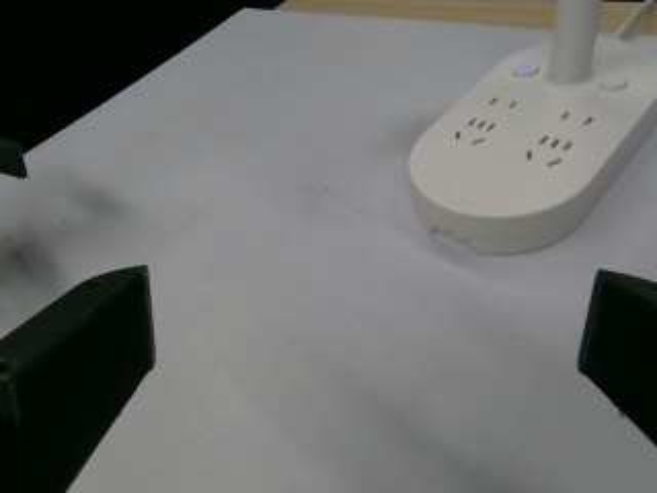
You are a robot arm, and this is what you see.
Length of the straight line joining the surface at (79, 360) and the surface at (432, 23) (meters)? 0.452 meters.
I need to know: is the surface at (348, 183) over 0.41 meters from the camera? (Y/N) N.
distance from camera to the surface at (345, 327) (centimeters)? 23.3 centimeters.
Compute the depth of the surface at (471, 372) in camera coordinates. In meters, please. 0.200 meters.
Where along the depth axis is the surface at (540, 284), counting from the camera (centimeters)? 21.9 centimeters.
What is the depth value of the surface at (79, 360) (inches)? 2.6 inches.
